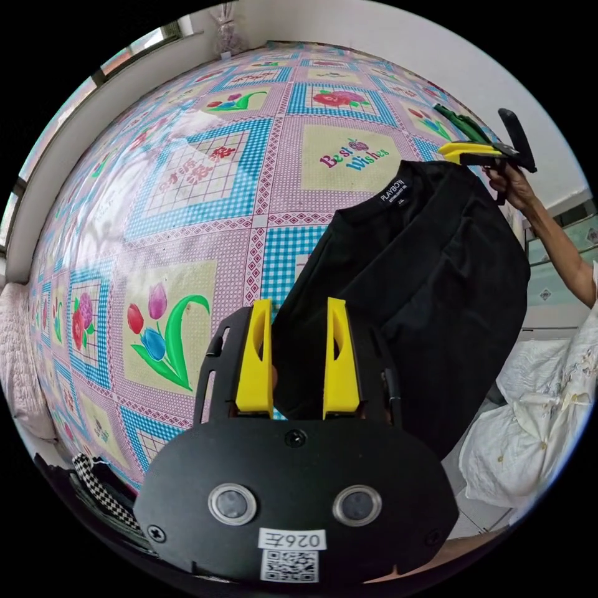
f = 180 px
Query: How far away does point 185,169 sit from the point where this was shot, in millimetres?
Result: 224
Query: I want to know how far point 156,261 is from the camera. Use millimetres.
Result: 212
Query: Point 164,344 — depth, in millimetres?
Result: 201
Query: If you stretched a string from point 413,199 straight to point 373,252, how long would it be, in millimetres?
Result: 120
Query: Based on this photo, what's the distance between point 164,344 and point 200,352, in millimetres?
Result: 66
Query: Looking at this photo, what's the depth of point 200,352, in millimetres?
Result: 200
